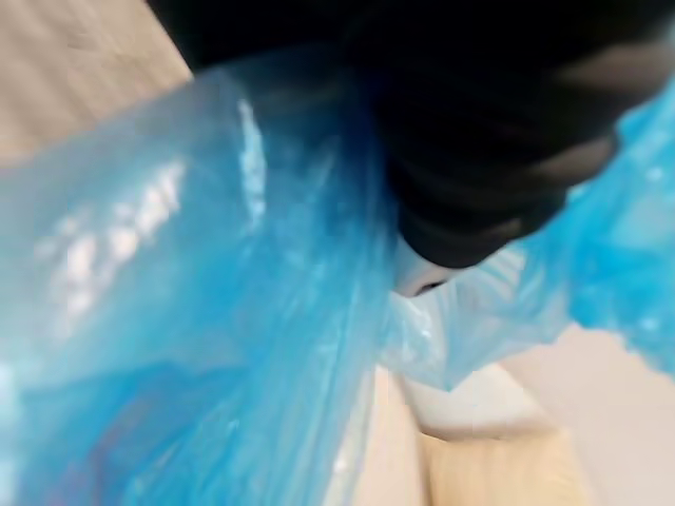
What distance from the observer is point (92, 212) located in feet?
0.58

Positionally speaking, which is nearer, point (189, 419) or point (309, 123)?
point (309, 123)

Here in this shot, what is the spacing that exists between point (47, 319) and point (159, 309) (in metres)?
0.05

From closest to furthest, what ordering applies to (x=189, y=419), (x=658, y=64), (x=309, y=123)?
(x=658, y=64) → (x=309, y=123) → (x=189, y=419)

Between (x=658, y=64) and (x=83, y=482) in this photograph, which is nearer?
(x=658, y=64)

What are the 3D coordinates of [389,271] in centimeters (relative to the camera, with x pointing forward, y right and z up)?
(9.3, 1.3, -0.3)

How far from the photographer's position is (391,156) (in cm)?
6.1

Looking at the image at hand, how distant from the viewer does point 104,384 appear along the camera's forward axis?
0.15 m

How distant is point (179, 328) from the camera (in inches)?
6.73

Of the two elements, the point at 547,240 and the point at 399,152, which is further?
the point at 547,240

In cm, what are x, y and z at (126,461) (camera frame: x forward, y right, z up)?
(15.0, -10.4, -9.5)

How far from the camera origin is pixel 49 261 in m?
0.16

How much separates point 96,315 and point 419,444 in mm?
764

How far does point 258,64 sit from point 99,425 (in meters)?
0.18

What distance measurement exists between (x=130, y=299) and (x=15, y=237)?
0.06 meters

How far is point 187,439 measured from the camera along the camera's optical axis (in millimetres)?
164

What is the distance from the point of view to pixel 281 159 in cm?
9.1

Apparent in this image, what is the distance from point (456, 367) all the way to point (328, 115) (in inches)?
5.49

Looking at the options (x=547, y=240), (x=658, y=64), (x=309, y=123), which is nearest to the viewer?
(x=658, y=64)

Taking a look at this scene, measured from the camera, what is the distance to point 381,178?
7.3cm

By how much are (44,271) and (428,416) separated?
0.80 metres

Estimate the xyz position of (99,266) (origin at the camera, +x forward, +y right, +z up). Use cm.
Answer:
(17.0, -13.1, -0.3)

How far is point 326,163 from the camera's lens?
8.3cm
